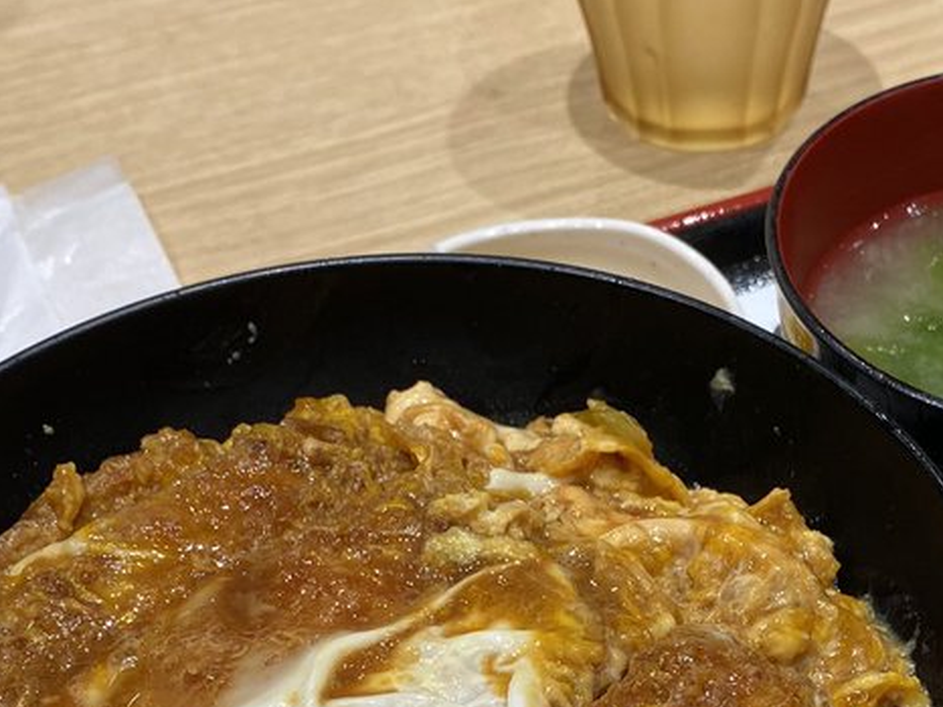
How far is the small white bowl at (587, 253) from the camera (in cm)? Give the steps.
Opposite edges: (438, 243), (736, 306)
Physical span ≈ 6.7 cm
Apparent span = √((736 - 438)² + (306 - 243)²) = 305 px
Focal length ≈ 1940 px
Depth = focal length × physical span / apparent span = 1940 × 6.7 / 305 = 42.6 cm
